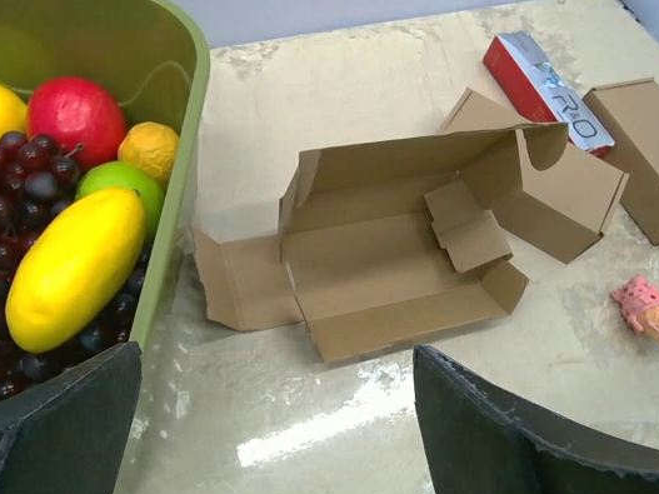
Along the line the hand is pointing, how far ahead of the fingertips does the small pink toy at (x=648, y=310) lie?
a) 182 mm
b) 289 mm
a
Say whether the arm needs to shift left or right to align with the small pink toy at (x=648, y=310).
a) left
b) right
b
